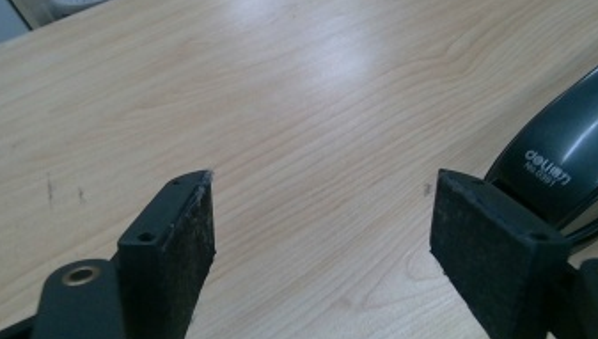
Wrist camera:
For the stapler at (591,141) versus the surface at (394,192), the deeper object is the surface at (394,192).
The image puts the surface at (123,105) at a depth of 323 mm.
From the lens, the surface at (210,125) is about 293 mm away.
Of the surface at (547,11) and the surface at (151,231), the more remote from the camera is the surface at (547,11).
